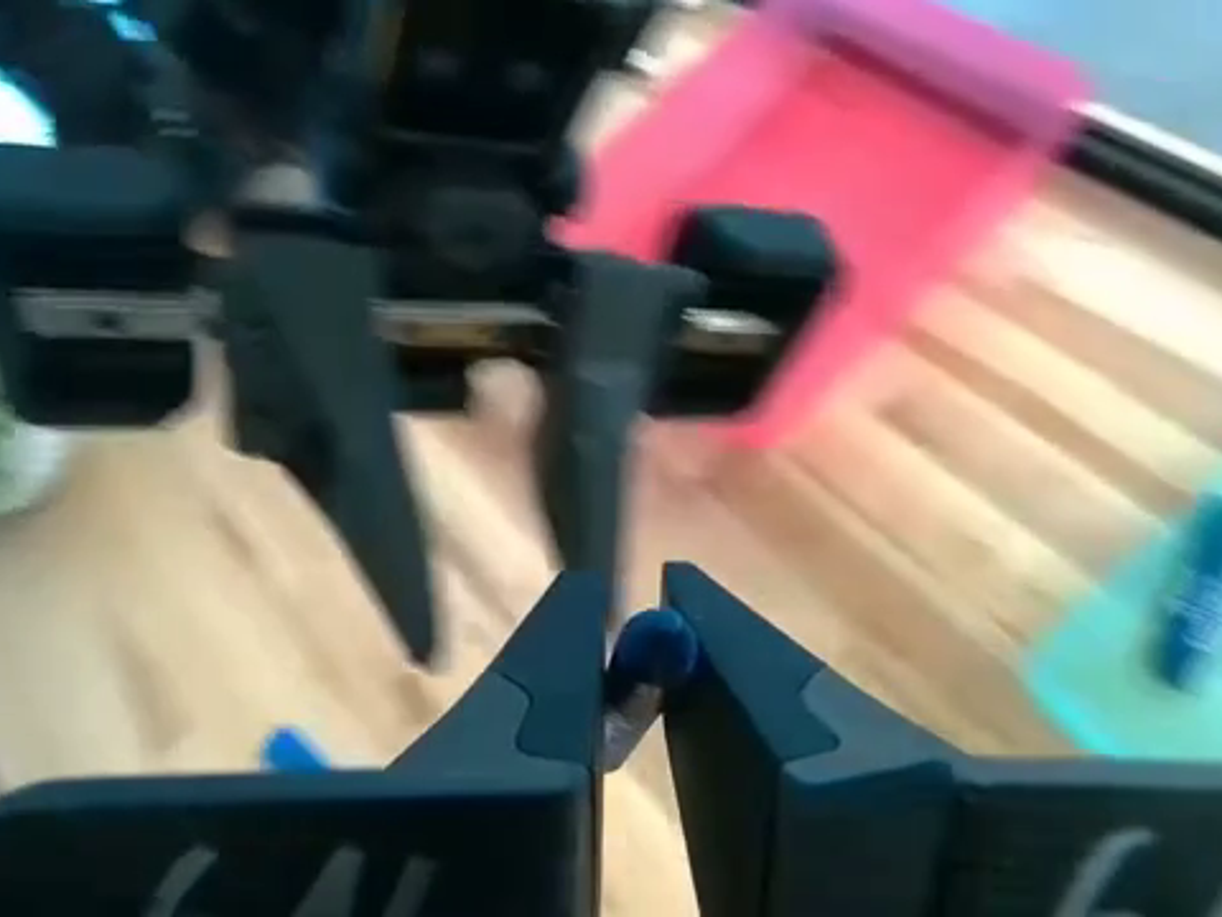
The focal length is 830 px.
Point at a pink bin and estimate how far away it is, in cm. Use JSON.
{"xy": [869, 113], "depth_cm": 51.7}
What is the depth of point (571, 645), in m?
0.081
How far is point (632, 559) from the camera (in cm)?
45.8
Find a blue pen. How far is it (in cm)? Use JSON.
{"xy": [1197, 610], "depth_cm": 36.6}
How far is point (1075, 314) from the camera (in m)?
0.435
